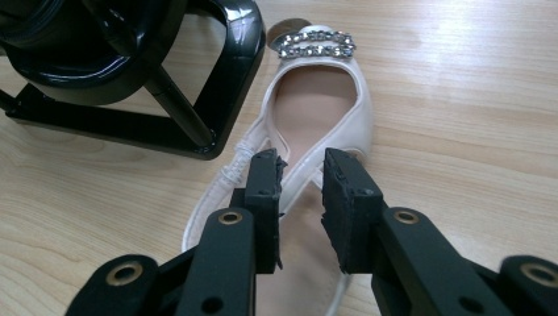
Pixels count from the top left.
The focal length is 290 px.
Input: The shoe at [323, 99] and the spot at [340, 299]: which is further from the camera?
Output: The shoe at [323, 99] is the farther one.
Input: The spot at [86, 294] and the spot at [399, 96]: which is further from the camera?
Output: The spot at [399, 96] is the farther one.
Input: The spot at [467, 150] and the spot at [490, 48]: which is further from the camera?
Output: The spot at [490, 48] is the farther one.
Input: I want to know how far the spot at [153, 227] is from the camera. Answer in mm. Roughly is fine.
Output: It's roughly 218 mm from the lens.
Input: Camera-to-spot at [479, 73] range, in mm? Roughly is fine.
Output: Estimated at 221 mm.
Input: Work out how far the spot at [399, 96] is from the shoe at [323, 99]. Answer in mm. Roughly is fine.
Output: Straight line: 66 mm.
